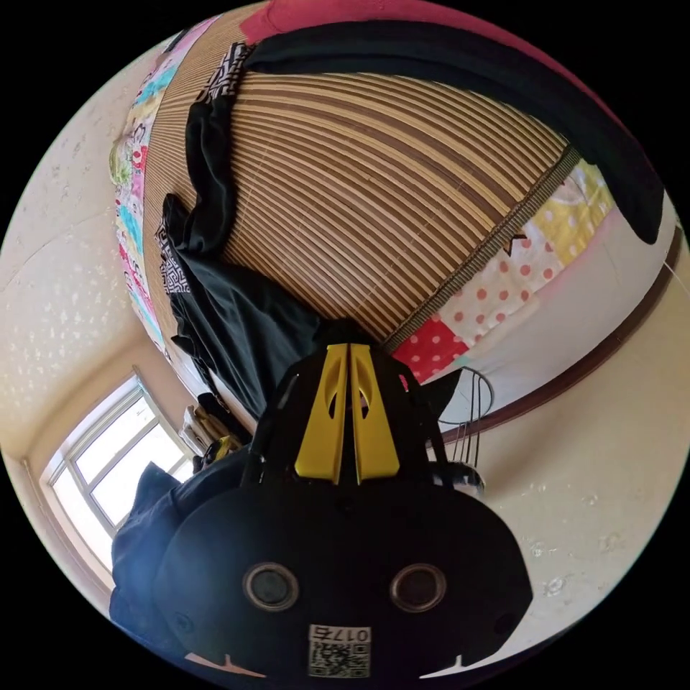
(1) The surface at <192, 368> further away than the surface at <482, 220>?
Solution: yes
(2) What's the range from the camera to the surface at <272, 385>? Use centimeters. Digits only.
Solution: 39.5
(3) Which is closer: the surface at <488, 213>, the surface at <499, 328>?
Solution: surface at <488, 213>
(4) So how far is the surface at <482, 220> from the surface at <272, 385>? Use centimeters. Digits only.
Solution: 42.0
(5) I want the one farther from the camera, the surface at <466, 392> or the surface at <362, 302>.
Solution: surface at <466, 392>
